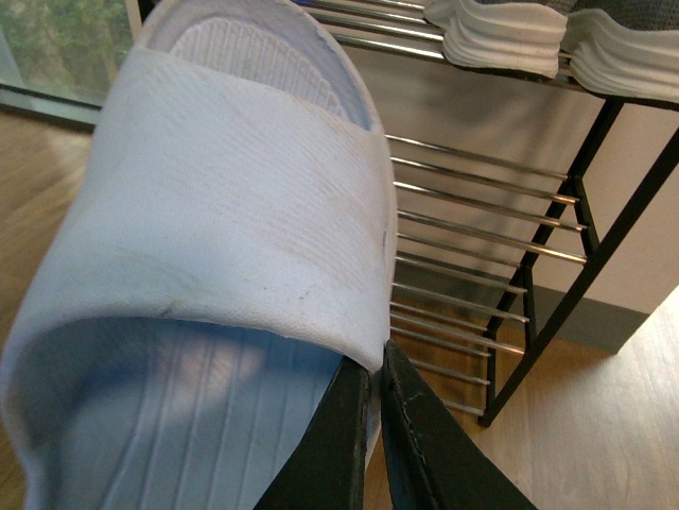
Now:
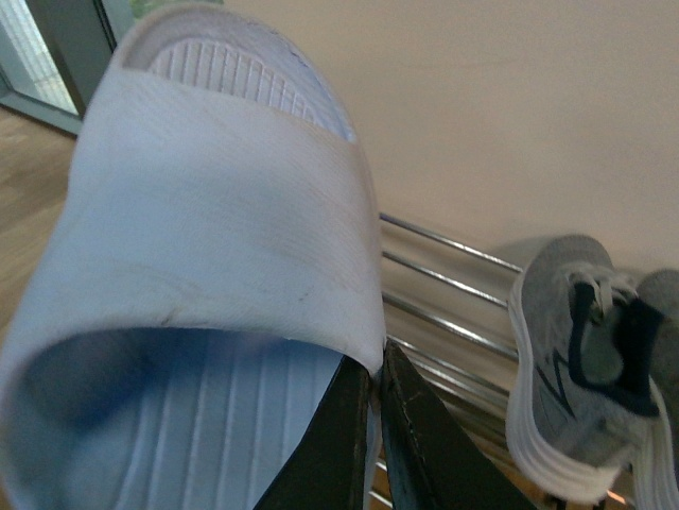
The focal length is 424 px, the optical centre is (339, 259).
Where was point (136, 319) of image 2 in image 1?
moved
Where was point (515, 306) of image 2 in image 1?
hidden
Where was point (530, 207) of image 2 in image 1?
hidden
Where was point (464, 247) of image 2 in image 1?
hidden
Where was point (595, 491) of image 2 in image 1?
hidden
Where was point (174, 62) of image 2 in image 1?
moved
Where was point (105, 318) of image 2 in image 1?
moved
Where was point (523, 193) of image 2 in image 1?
hidden
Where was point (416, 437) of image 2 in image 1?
on the gripper
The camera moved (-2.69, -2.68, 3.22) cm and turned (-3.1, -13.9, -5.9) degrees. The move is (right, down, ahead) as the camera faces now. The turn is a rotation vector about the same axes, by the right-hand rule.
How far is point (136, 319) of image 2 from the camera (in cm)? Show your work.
In image 1: it moved, so can't triangulate
Depth ≈ 7.0 cm
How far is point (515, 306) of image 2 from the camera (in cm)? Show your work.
In image 1: hidden, so can't triangulate
Depth ≈ 41.5 cm
